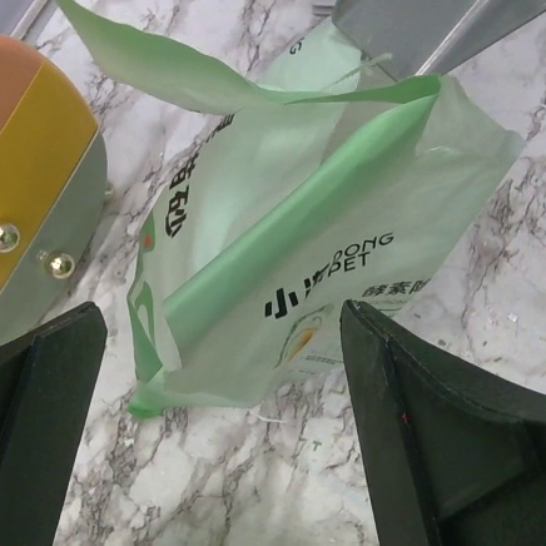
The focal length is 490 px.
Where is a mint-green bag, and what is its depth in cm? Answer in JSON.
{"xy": [331, 192], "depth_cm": 13.3}
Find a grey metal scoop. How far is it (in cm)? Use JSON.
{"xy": [425, 4], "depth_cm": 20.1}
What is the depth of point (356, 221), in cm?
18.8
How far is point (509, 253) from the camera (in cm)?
40.8
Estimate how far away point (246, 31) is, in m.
0.496
